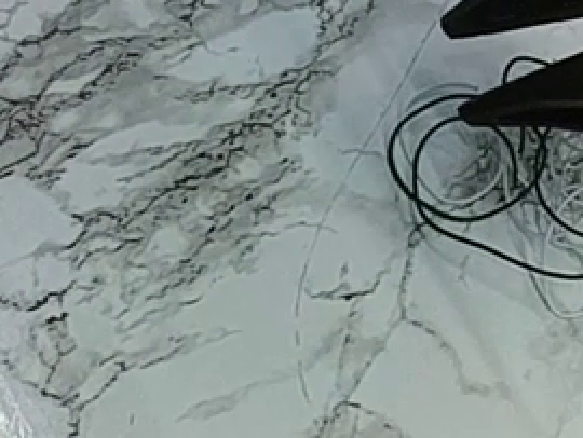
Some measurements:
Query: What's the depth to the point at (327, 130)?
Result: 28.0 centimeters.
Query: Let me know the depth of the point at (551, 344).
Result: 29.0 centimeters.
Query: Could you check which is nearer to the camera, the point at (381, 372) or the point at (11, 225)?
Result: The point at (11, 225).
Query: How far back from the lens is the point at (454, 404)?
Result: 25.9 centimeters.
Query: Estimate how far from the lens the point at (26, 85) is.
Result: 23.3 centimeters.
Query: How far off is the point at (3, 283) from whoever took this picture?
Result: 20.8 centimeters.
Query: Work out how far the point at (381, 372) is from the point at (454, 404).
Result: 3.3 centimeters.
